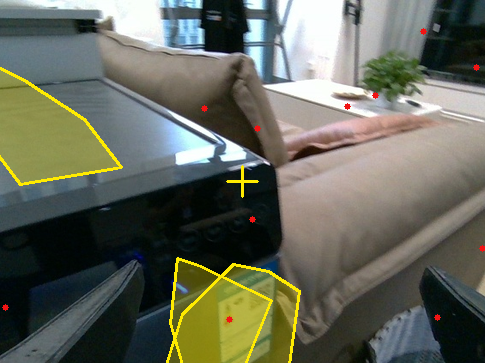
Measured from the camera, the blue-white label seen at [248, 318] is 0.35 m away.
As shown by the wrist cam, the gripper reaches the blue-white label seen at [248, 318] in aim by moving down.
